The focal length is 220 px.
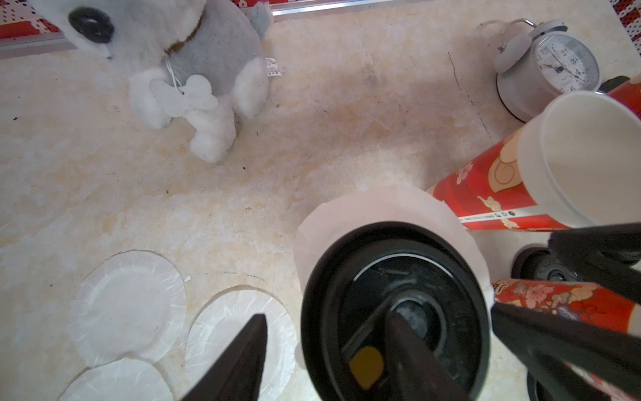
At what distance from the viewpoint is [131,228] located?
26.7cm

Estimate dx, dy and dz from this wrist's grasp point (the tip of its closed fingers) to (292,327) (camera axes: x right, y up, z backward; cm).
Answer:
(-3.6, -9.0, -16.5)

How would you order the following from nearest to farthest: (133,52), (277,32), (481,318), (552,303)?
(481,318) → (133,52) → (552,303) → (277,32)

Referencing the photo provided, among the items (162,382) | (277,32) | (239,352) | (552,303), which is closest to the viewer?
(239,352)

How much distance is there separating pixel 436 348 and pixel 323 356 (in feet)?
0.157

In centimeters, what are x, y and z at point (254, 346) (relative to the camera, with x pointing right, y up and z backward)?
(-2.5, -5.0, -8.2)

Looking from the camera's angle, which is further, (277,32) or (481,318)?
(277,32)

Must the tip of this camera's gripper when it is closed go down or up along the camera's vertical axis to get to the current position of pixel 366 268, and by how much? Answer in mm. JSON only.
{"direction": "up", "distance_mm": 23}

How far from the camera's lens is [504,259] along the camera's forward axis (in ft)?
0.986

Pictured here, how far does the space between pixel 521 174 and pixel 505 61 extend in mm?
277

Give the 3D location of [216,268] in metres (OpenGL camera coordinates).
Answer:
(-0.127, -0.078, -0.266)

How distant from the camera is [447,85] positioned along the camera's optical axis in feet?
1.147

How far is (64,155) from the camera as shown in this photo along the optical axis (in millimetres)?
276

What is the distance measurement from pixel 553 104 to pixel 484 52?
29.8 cm

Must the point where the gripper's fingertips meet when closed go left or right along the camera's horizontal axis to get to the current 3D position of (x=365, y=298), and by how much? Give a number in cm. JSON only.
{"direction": "right", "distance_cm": 1.8}

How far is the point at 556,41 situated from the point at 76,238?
66.6 centimetres

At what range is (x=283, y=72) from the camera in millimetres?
328

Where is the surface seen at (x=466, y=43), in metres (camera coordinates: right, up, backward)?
(0.233, 0.237, -0.369)

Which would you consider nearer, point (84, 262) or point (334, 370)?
point (334, 370)

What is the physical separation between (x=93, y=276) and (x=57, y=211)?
88mm

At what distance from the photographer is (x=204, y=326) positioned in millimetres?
252

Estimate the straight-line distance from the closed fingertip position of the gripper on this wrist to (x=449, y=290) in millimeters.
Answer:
56

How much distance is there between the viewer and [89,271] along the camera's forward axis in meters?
0.254

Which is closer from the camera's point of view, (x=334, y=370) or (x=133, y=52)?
(x=334, y=370)

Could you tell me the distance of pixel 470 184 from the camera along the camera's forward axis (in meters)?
0.210

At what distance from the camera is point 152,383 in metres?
0.236

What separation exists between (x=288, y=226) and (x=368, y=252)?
0.649ft
